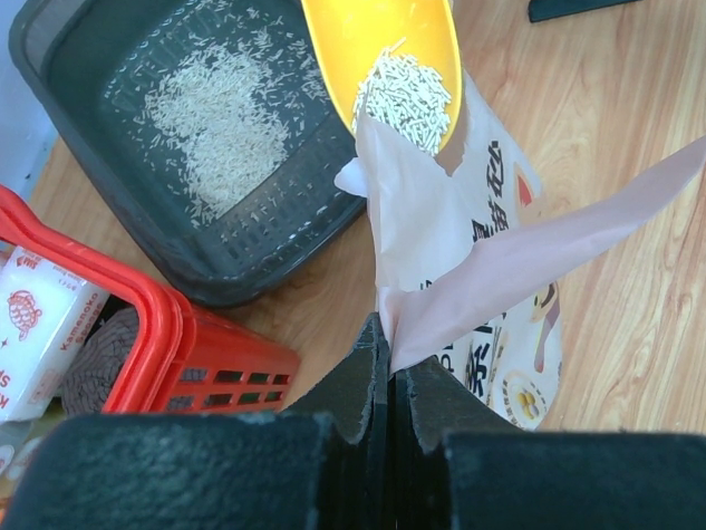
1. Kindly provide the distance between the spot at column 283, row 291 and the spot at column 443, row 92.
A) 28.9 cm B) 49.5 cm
A
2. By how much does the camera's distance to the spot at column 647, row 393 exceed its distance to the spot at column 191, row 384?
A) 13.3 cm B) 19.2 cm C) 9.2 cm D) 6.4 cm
C
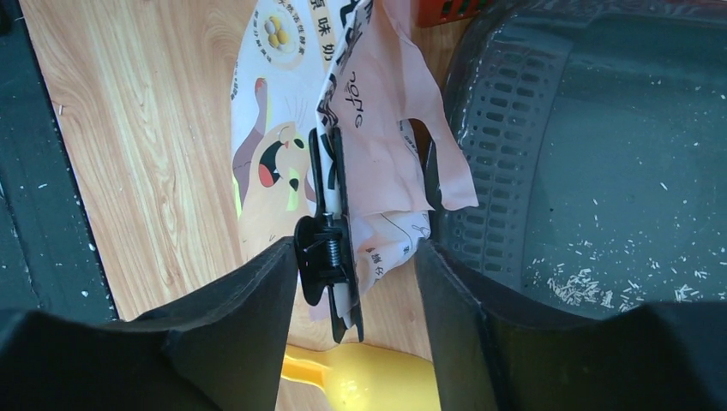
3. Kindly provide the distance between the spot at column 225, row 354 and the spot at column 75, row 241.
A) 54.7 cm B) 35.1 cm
B
